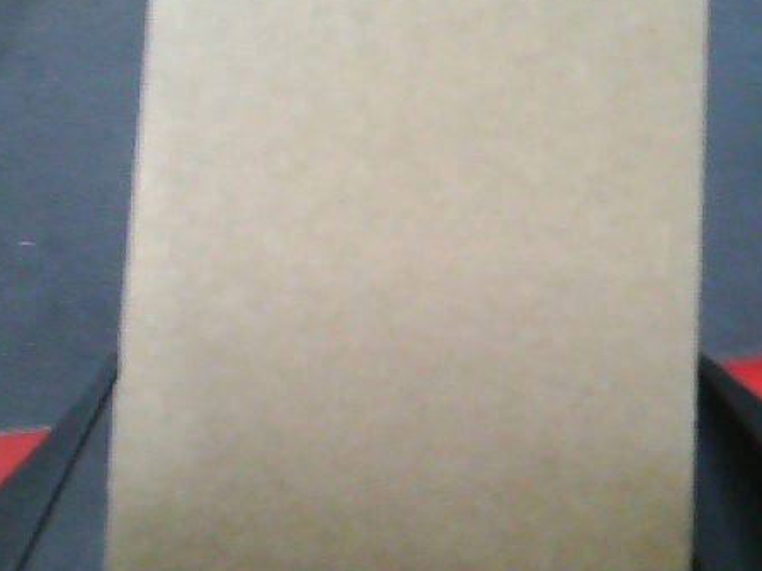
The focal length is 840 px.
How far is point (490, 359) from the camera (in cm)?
8.0
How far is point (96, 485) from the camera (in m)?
0.102
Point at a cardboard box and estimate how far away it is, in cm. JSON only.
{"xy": [415, 189], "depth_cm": 8.1}
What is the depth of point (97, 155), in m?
0.613
